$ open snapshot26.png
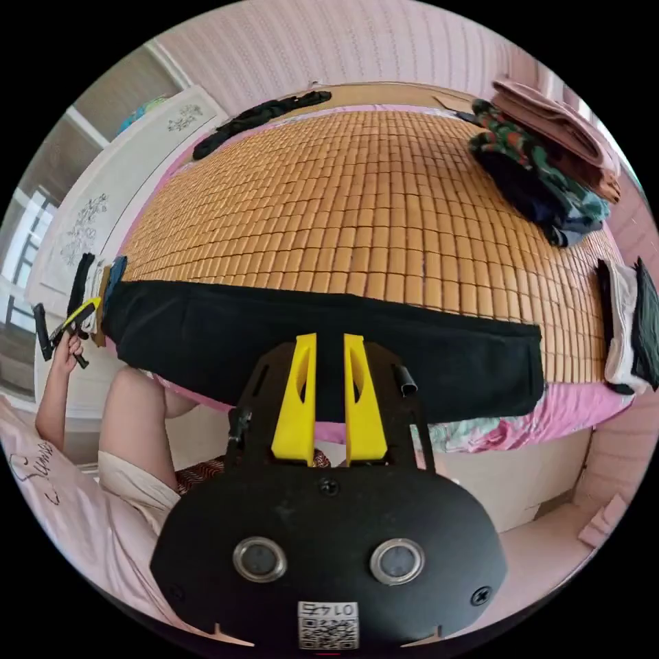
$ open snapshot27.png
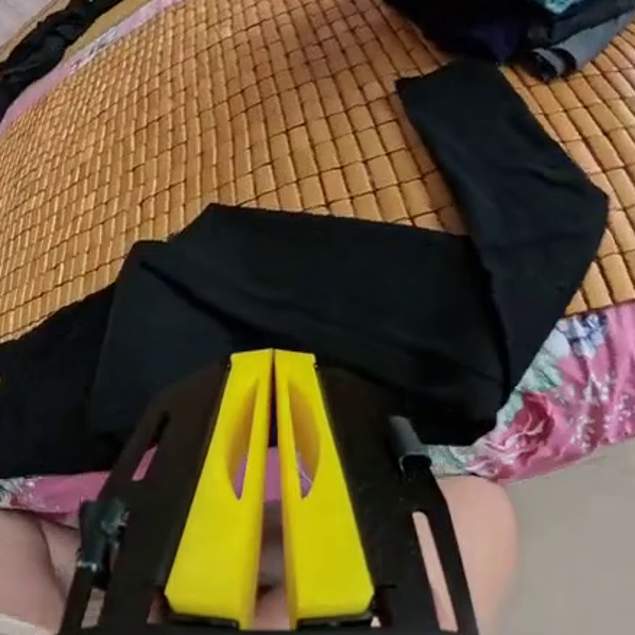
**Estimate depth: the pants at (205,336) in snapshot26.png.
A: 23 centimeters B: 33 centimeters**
B: 33 centimeters

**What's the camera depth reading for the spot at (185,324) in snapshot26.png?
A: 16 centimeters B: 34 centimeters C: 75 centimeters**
B: 34 centimeters

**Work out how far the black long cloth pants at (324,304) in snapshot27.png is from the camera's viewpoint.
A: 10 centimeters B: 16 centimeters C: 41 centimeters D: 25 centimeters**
C: 41 centimeters

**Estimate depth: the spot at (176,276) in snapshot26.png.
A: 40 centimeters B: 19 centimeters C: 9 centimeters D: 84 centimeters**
A: 40 centimeters

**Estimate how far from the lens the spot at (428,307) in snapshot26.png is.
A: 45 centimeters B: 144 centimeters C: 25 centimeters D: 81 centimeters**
C: 25 centimeters

